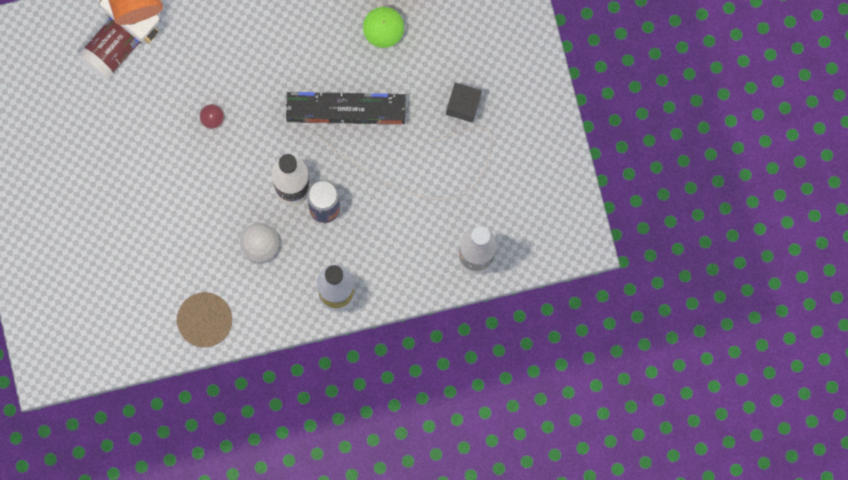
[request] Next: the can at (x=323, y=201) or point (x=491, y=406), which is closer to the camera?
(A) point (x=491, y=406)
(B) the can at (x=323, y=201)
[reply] (B) the can at (x=323, y=201)
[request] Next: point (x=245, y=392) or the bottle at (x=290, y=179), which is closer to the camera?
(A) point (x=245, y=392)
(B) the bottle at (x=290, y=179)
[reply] (B) the bottle at (x=290, y=179)
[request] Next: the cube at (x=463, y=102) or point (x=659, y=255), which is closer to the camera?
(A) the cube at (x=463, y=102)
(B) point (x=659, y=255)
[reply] (A) the cube at (x=463, y=102)
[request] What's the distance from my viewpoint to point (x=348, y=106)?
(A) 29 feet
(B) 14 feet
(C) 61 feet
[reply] (B) 14 feet
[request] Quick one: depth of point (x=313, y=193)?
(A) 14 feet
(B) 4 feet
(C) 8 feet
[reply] (A) 14 feet
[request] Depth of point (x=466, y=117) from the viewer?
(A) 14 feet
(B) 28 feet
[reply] (A) 14 feet
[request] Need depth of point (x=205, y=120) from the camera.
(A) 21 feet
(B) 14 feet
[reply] (B) 14 feet
